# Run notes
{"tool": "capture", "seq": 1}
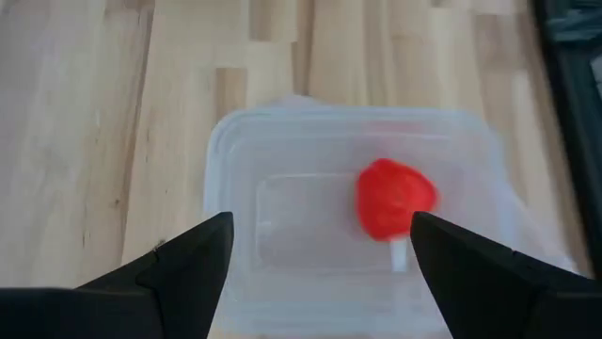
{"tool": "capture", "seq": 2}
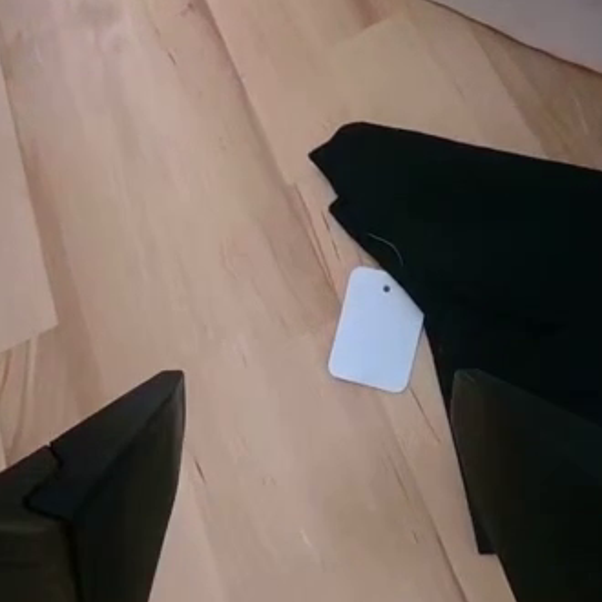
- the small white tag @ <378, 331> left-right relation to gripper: right
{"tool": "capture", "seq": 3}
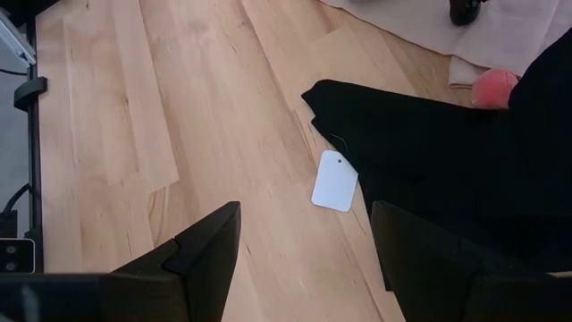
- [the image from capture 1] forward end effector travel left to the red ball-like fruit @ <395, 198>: 9.6 cm
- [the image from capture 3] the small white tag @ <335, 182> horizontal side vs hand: right
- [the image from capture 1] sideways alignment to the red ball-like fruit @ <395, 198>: 5.6 cm right
